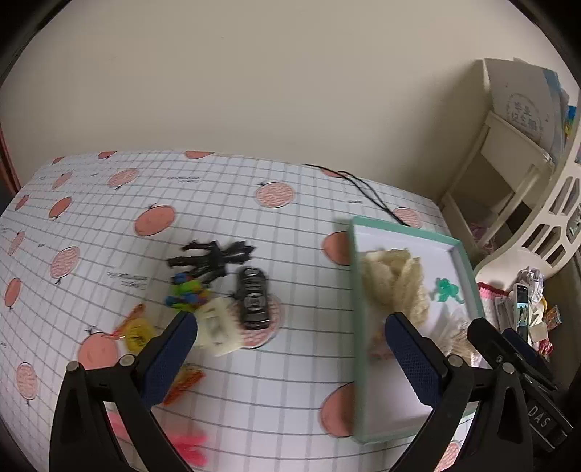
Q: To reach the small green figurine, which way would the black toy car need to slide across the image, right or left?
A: right
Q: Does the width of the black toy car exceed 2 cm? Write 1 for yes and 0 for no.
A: 1
